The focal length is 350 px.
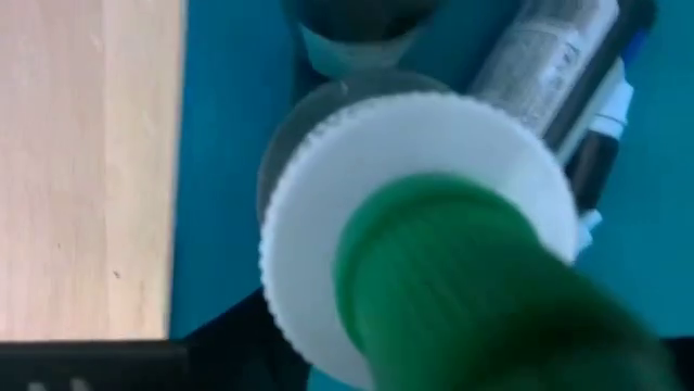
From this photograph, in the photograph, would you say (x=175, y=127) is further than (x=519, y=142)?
Yes

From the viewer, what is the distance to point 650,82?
12.3 centimetres

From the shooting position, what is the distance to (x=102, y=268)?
0.14m

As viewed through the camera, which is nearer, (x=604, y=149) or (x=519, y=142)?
(x=519, y=142)

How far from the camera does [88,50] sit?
0.395 ft

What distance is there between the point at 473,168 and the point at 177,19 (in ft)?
0.39

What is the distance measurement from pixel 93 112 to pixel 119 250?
52 millimetres

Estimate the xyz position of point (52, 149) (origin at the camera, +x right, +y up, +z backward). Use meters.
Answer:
(-0.108, 0.018, -0.126)

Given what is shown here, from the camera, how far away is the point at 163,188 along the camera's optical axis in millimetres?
131

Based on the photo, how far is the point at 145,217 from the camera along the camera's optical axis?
0.437 ft

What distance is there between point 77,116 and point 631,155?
0.20 meters

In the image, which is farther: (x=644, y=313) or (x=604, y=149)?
(x=644, y=313)

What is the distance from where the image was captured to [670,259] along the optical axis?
13.9cm

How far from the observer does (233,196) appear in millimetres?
130

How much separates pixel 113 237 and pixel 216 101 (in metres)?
0.07

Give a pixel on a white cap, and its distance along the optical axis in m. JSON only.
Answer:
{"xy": [309, 244], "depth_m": 0.054}

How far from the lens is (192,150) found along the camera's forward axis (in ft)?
0.42

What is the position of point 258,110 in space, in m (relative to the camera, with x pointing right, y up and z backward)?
(-0.032, 0.031, -0.123)
